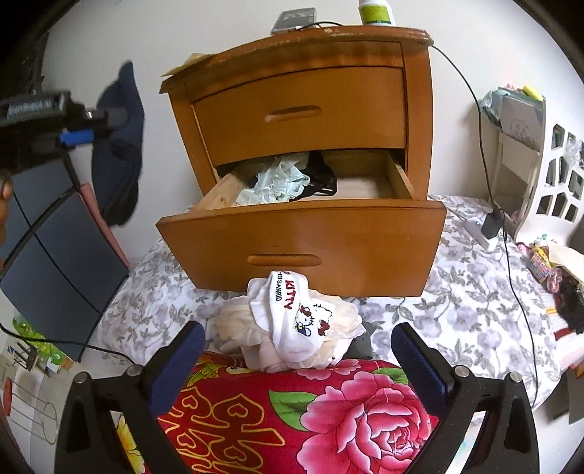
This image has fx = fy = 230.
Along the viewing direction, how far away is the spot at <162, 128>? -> roughly 0.73m
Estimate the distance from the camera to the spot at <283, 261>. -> roughly 0.29m
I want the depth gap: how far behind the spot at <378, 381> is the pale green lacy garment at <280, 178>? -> roughly 0.24m
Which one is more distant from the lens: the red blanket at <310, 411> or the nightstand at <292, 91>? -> the nightstand
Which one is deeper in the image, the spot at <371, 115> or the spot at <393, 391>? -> the spot at <371, 115>
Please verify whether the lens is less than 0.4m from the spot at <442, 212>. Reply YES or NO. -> YES
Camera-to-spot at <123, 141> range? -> roughly 0.12m
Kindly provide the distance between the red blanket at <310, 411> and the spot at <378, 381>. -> roughly 0.08m
